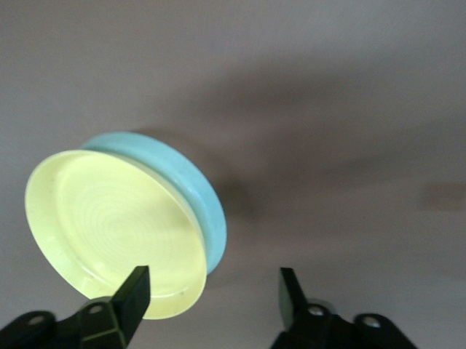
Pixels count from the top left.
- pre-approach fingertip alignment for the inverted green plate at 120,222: Left by 9.2 cm, up by 0.7 cm
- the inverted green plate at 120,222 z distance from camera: 25.5 cm
